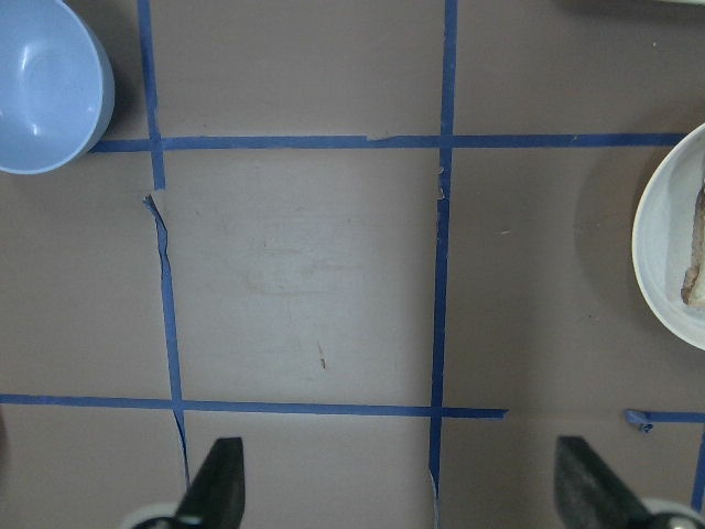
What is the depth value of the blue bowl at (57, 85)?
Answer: 41.3 centimeters
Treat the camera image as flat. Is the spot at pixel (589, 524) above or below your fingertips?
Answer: below
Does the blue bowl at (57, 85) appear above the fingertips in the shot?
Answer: yes
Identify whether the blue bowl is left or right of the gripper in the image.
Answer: left
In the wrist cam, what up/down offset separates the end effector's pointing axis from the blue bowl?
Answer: up by 17.5 centimeters
